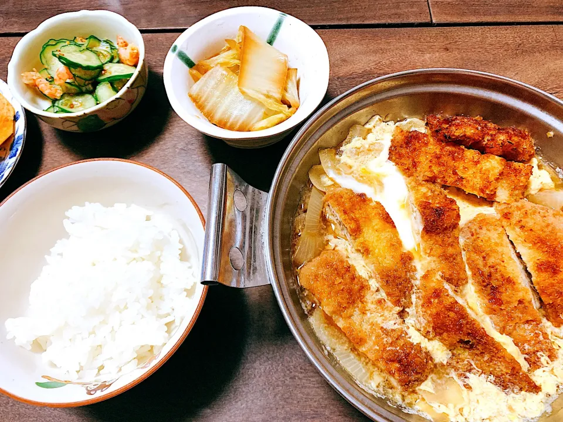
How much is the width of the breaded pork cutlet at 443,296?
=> Side to side, the width of the breaded pork cutlet at 443,296 is about 31mm.
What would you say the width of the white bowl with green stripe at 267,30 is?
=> Width-wise, the white bowl with green stripe at 267,30 comes in at 102mm.
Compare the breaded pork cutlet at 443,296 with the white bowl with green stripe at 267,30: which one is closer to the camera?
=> In the comparison between the breaded pork cutlet at 443,296 and the white bowl with green stripe at 267,30, the closer to the camera is the breaded pork cutlet.
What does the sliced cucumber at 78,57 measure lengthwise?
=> Judging from the image, the sliced cucumber at 78,57 is about 33mm long.
